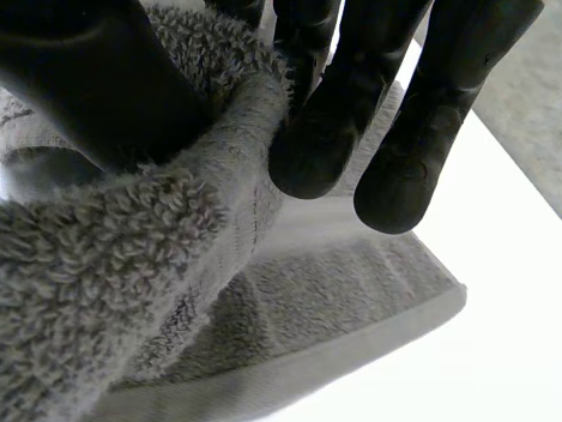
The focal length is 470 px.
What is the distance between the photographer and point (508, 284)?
448 millimetres

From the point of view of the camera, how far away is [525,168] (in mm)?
660

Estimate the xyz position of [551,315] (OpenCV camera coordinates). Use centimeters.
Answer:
(25.6, 10.0, 46.2)

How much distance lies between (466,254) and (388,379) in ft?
0.606

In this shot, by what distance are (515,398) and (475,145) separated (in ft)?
1.135

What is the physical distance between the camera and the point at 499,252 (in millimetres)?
478

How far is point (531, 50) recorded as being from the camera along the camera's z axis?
25.33 inches

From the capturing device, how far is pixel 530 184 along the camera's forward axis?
0.648 metres

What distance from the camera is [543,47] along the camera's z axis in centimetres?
63.4

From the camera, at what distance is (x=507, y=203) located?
0.563 metres

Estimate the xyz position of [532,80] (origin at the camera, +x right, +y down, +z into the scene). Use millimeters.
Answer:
(325, -168, 646)

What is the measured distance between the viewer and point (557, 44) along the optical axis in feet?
2.049

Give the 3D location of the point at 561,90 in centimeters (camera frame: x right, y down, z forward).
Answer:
(35.0, -15.0, 62.6)

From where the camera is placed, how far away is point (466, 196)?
50.9 centimetres

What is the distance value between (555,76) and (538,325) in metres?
0.352
